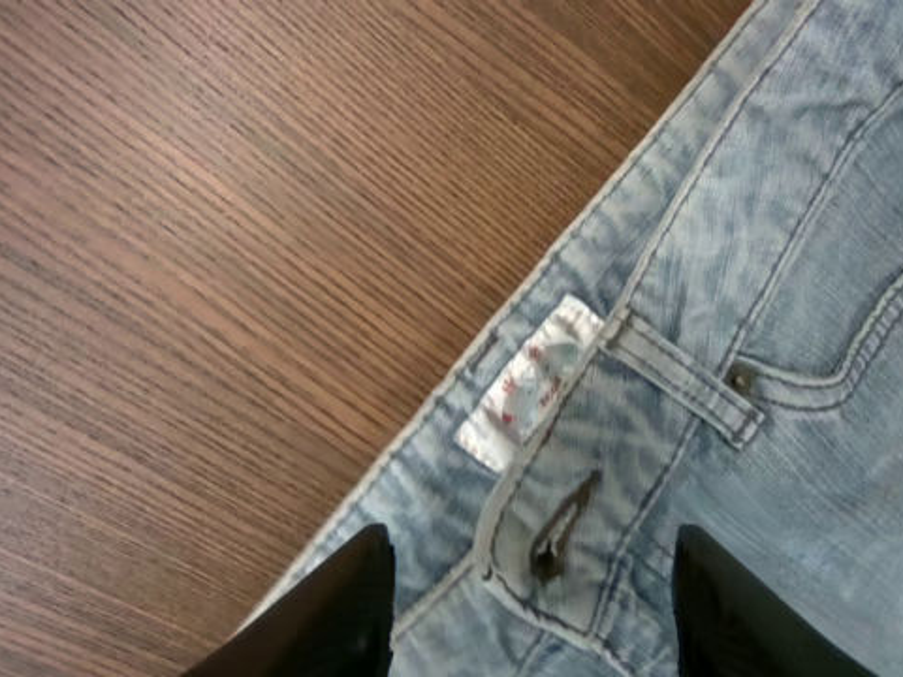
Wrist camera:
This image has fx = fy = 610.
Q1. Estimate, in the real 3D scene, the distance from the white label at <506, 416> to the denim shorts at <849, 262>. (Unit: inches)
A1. Around 4.8 inches

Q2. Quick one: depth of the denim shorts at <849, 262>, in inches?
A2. Around 7.8 inches

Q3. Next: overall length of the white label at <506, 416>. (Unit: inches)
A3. Around 2.1 inches

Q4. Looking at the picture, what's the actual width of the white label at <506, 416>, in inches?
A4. Around 0.6 inches

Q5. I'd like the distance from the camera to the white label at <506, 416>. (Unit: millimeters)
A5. Around 174 millimeters

